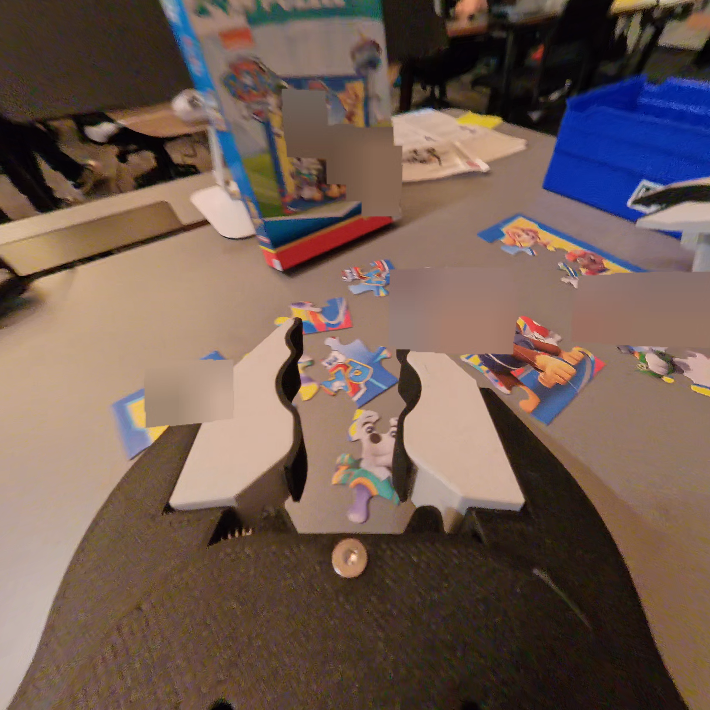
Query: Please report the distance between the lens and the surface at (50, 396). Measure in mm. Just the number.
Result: 246
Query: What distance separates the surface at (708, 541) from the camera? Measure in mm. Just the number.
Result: 175
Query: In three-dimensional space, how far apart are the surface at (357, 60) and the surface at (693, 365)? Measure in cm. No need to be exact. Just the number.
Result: 40
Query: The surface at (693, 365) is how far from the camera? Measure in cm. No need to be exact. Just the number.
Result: 25
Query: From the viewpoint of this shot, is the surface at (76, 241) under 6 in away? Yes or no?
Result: no
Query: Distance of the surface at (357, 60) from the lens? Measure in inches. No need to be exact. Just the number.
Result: 11
